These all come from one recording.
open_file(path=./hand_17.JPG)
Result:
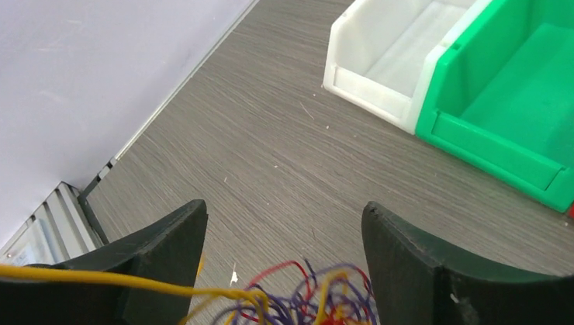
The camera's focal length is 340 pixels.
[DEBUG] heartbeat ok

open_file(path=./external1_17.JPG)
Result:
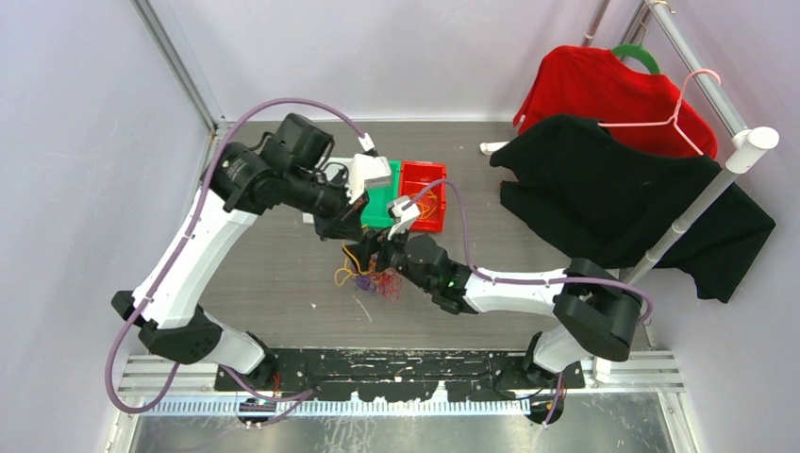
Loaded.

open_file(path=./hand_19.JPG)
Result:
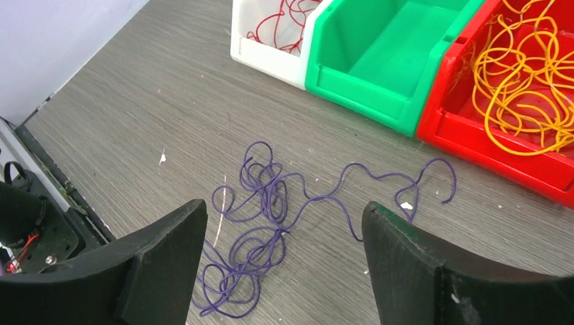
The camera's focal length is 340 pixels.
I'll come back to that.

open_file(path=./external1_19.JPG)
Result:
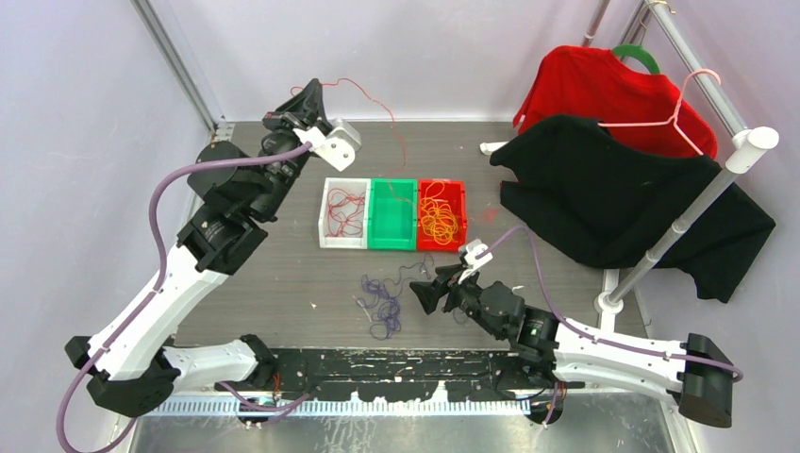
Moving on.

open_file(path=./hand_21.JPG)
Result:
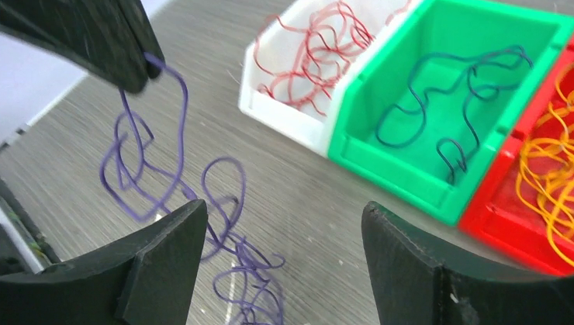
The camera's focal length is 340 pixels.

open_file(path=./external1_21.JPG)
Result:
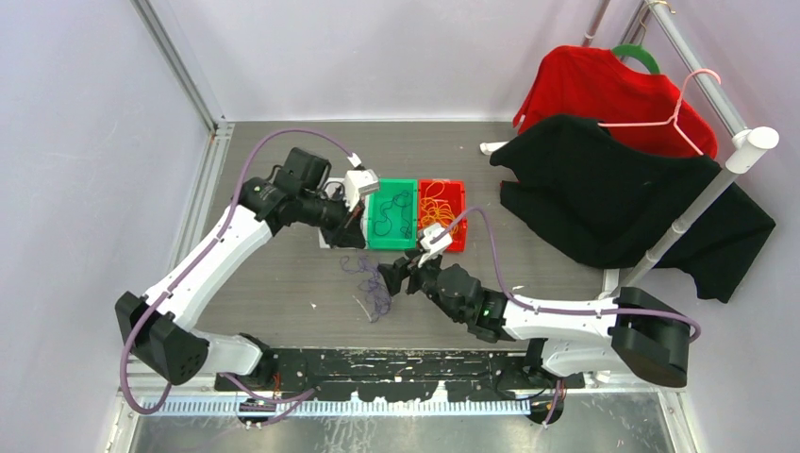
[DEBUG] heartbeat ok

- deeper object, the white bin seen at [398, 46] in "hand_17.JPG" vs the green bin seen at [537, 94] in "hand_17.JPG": white bin
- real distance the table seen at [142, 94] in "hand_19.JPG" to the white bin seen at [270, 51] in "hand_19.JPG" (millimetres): 228
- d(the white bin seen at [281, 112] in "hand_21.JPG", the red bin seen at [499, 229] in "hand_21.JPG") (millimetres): 209
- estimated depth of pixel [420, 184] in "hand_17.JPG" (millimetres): 299
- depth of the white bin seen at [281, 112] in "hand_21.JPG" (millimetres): 335
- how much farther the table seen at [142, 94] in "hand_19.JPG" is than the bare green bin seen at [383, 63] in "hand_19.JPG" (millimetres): 131
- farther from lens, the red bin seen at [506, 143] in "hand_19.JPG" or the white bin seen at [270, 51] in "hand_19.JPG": white bin
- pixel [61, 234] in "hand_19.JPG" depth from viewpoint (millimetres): 384
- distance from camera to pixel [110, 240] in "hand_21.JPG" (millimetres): 360
